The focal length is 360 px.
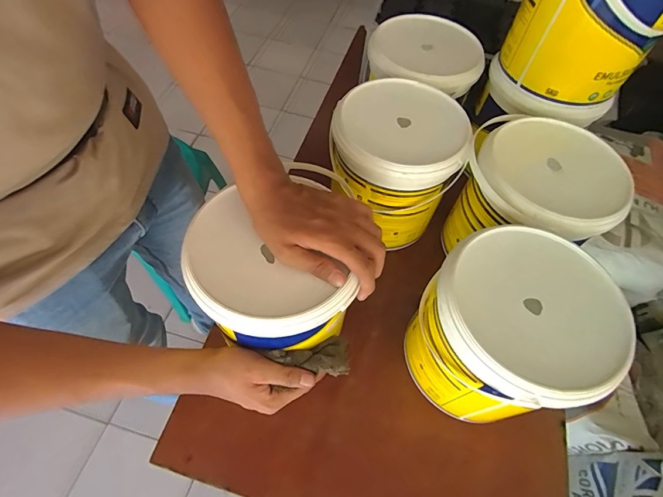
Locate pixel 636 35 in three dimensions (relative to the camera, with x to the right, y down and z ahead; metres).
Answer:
(0.356, -0.248, 0.426)

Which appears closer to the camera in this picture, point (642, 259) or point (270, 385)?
point (270, 385)

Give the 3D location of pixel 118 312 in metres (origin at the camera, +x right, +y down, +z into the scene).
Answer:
(-0.291, 0.087, 0.498)

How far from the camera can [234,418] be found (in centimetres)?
45.5

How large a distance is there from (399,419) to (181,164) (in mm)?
503

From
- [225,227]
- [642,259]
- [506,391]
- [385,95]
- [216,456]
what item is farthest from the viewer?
[642,259]

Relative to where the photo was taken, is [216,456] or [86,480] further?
[86,480]

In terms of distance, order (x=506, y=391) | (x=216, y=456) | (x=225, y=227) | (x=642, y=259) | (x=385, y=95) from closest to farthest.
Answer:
(x=506, y=391) < (x=225, y=227) < (x=216, y=456) < (x=385, y=95) < (x=642, y=259)

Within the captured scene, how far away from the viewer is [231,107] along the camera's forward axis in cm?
33.5

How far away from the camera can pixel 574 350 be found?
33.6 cm

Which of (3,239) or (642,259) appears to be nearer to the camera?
(3,239)

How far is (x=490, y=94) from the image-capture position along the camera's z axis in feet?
1.896

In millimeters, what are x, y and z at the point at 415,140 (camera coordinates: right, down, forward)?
(109, -140, 472)

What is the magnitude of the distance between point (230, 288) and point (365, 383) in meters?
0.250

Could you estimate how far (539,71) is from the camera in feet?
1.667

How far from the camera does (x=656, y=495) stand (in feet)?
2.006

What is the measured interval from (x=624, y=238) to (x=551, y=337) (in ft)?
2.523

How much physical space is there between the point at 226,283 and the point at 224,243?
0.047m

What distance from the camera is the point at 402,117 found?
1.604 feet

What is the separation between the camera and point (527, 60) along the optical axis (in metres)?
0.498

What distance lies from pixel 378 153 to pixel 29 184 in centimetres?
35.1

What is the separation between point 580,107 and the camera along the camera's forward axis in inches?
20.27

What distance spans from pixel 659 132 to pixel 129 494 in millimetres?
2057
